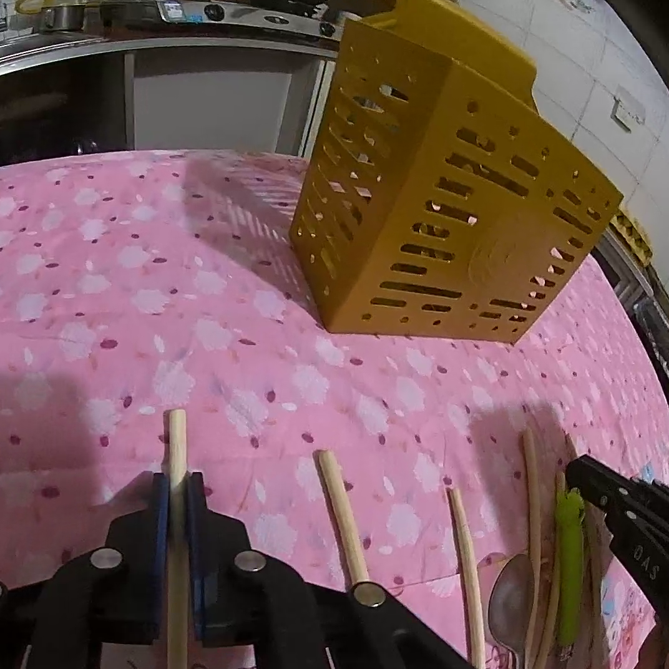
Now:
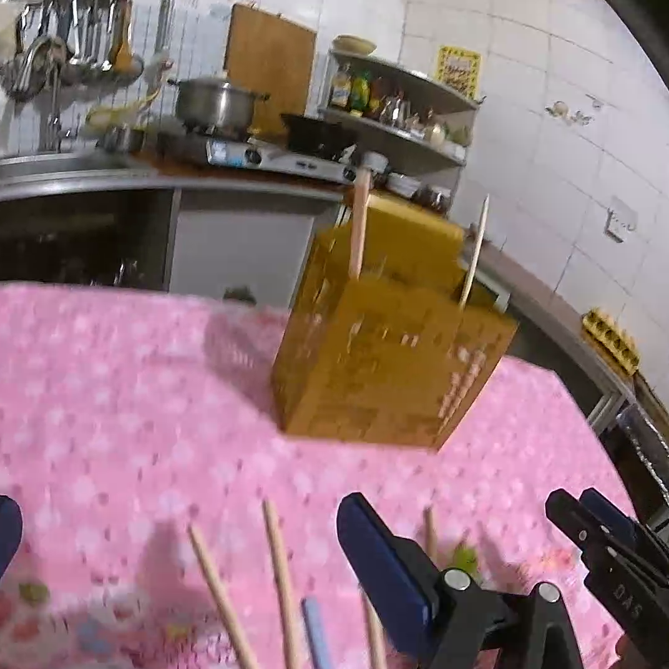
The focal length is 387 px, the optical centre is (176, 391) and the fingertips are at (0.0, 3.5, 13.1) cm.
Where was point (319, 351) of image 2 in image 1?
[394, 194]
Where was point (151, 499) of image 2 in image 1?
[128, 477]
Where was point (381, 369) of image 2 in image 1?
[475, 228]
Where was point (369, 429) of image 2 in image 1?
[444, 319]
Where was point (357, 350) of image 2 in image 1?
[447, 196]
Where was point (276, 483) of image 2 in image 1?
[332, 417]
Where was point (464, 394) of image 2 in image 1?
[563, 270]
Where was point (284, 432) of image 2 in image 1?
[328, 327]
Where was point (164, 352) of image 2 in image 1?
[125, 222]
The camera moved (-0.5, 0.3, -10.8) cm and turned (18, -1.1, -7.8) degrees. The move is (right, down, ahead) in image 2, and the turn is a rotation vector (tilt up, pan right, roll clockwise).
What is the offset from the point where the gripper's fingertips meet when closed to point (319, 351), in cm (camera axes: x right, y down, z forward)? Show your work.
In image 1: (394, 194)
Lens distortion: too large to triangulate
Depth by eye ≈ 22.3 cm
Right of the camera ≈ 8.7 cm
Down from the camera ≈ -2.4 cm
From the fingertips = (right, down, depth) − fingertips = (8.7, -2.4, 22.3) − (0.0, 3.5, 13.1) = (8.7, -5.9, 9.2) cm
Between the fingers? no
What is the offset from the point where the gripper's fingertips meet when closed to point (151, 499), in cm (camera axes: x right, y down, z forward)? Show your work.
In image 1: (128, 477)
Lens distortion: small
Corrected for the turn = (128, 477) rotated by (-18, 1.1, 7.8) degrees = (108, 610)
Disparity in y = 610 − 499 = 111 px
Pixels from centre = 610 − 391 = 219 px
Depth = (focal length × move down − pixels from centre × move ahead) / disparity = (387 × 0.3 − 219 × (-10.8)) / 111 = (116.1 − (-2365.2)) / 111 = 2481.3 / 111 = 22.4 cm
Right of the camera ≈ -1.5 cm
Down from the camera ≈ 6.4 cm
From the fingertips = (right, down, depth) − fingertips = (-1.5, 6.4, 22.4) − (0.0, 3.5, 13.1) = (-1.5, 2.9, 9.3) cm
Between the fingers? no
